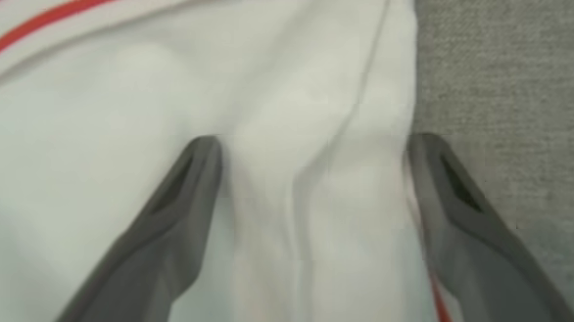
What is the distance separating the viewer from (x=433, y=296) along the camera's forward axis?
9.5 centimetres

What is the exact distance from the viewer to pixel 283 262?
0.099 meters

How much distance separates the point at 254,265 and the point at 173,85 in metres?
0.044

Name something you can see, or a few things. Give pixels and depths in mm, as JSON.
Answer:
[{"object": "white sleeve", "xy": [61, 200], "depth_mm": 113}]

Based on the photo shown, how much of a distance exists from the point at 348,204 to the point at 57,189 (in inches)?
2.66

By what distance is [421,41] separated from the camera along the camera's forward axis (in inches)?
3.89

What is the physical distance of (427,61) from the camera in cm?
9.8

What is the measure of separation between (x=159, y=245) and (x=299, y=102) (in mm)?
41

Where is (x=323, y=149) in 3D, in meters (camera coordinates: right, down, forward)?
(0.008, -0.002, 0.099)

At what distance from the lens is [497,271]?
73 millimetres

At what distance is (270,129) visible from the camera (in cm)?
10.1

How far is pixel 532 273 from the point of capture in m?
0.072

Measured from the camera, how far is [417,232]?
0.316ft

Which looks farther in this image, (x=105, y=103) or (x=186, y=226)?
(x=105, y=103)

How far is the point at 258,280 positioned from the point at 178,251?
2.4cm

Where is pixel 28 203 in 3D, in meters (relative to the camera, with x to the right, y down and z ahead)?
(-0.060, 0.010, 0.115)
